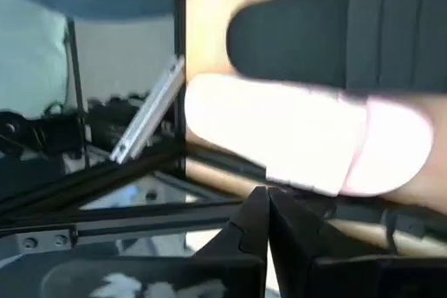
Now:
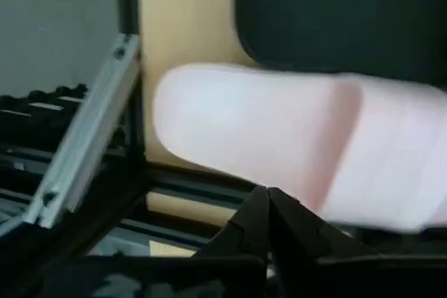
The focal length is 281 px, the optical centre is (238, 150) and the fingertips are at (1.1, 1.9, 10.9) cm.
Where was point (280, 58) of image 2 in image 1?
[253, 69]
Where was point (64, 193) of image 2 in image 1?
[130, 146]
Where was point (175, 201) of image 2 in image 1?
[202, 168]
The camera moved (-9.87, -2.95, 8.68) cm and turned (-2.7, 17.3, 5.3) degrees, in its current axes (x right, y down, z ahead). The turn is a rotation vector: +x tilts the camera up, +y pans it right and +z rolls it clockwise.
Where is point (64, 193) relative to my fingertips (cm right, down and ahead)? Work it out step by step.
Match in image 1: (130, 146)
Lens distortion: small
Without the rotation = (130, 146) rotated by (2.7, -17.3, -5.3) degrees = (15, 147)
Parallax in x = 15 - 64 = -49 px
Pixels from centre = 15 - 238 = -223 px
Depth = (focal length * move right - pixels from centre * move ahead) / parallax = (281 * (-9.87) - (-223) * 8.68) / (-49) = (-2773.47 - (-1935.64)) / (-49) = -837.83 / (-49) = 17.1 cm
Right of the camera = (x - centre x) * depth / focal length = (64 - 238) * 17.1 / 281 = -10.6 cm
Down from the camera = (y - centre y) * depth / focal length = (193 - 150) * 17.1 / 281 = 2.6 cm
From the fingertips = (right, down, depth) - fingertips = (-10.6, 2.6, 17.1) - (1.1, 1.9, 10.9) = (-11.7, 0.7, 6.2) cm
Between the fingers? no
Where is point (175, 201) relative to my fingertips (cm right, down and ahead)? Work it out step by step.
Match in image 1: (202, 168)
Lens distortion: small
Without the rotation = (202, 168) rotated by (2.7, -17.3, -5.3) degrees = (111, 163)
Parallax in x = 111 - 175 = -64 px
Pixels from centre = 111 - 238 = -127 px
Depth = (focal length * move right - pixels from centre * move ahead) / parallax = (281 * (-9.87) - (-127) * 8.68) / (-64) = (-2773.47 - (-1102.36)) / (-64) = -1671.11 / (-64) = 26.1 cm
Right of the camera = (x - centre x) * depth / focal length = (175 - 238) * 26.1 / 281 = -5.9 cm
Down from the camera = (y - centre y) * depth / focal length = (201 - 150) * 26.1 / 281 = 4.7 cm
From the fingertips = (right, down, depth) - fingertips = (-5.9, 4.7, 26.1) - (1.1, 1.9, 10.9) = (-7.0, 2.8, 15.2) cm
Between the fingers? no
